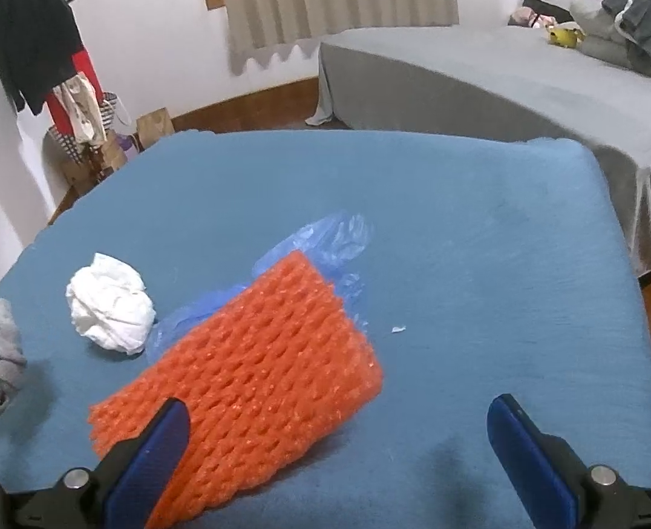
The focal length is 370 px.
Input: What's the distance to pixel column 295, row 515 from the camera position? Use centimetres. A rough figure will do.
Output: roughly 12 cm
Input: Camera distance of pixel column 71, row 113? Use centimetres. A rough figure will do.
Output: roughly 118 cm
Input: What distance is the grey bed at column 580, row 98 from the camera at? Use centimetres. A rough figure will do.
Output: roughly 57 cm
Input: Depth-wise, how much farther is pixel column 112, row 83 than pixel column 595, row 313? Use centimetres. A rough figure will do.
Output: roughly 171 cm
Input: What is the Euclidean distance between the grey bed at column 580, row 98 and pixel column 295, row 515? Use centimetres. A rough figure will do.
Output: roughly 83 cm
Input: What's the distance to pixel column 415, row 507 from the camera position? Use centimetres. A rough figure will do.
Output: roughly 11 cm
